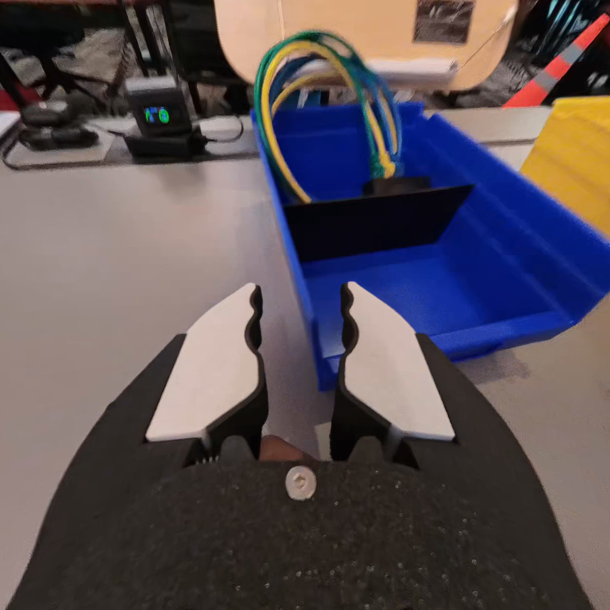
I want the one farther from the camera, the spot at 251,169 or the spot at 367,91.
Probably the spot at 251,169.
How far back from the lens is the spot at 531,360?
About 23.0 cm.
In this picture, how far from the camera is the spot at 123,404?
6.7 cm or so.
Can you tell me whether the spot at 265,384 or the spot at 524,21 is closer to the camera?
the spot at 265,384
